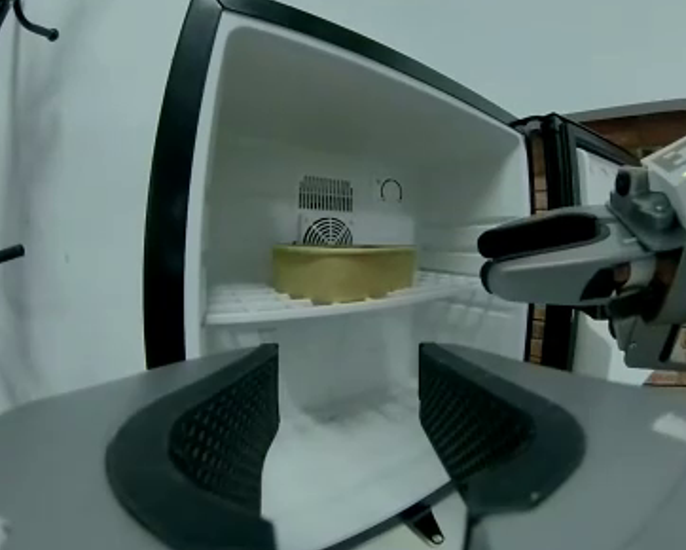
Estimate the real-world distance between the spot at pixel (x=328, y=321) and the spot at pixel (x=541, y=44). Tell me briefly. Estimated: 92.5 centimeters.
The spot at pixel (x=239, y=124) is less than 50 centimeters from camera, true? Yes
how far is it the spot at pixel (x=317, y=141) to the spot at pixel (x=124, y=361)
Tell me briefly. Estimated: 51.9 centimeters.
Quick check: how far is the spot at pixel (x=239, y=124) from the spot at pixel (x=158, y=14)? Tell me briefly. 49.3 centimeters
